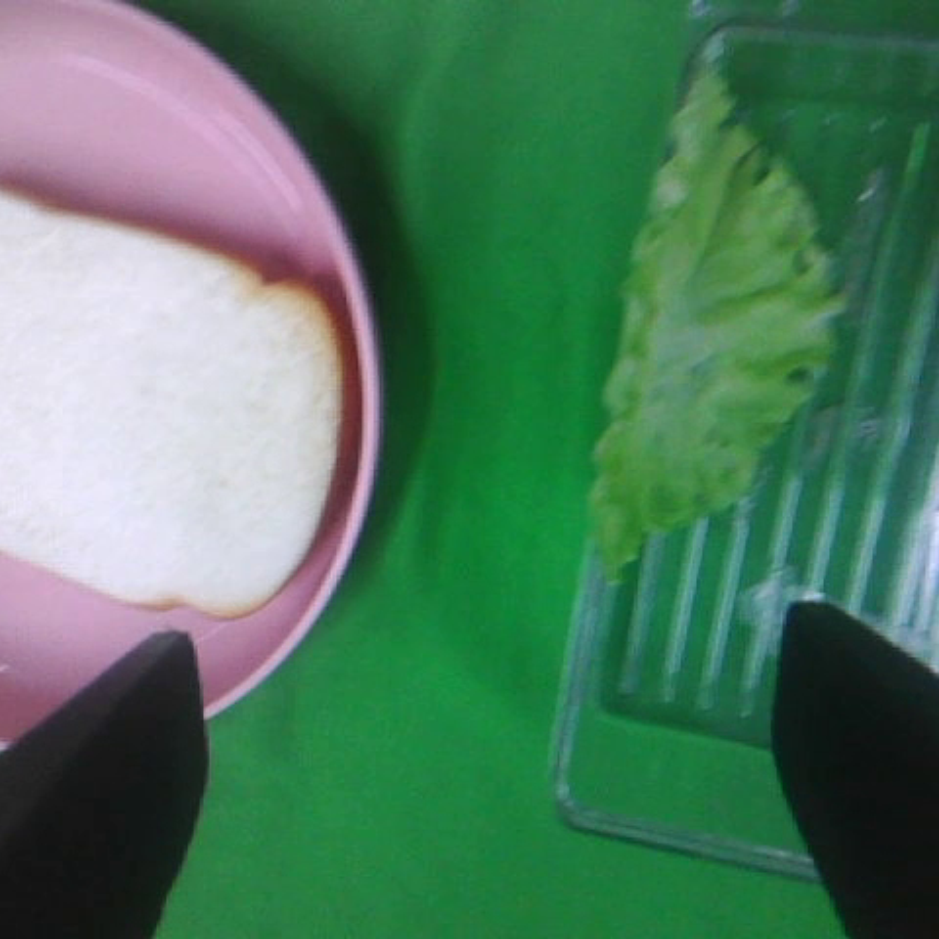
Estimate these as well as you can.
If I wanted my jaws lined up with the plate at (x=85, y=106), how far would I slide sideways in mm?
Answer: About 103 millimeters left, I think.
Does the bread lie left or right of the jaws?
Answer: Left, that's it.
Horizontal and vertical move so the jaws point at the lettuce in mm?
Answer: It needs 71 millimeters right and 14 millimeters up.
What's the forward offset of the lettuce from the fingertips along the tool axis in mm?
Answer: 146 millimeters ahead.
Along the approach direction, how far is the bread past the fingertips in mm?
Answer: About 147 millimeters.
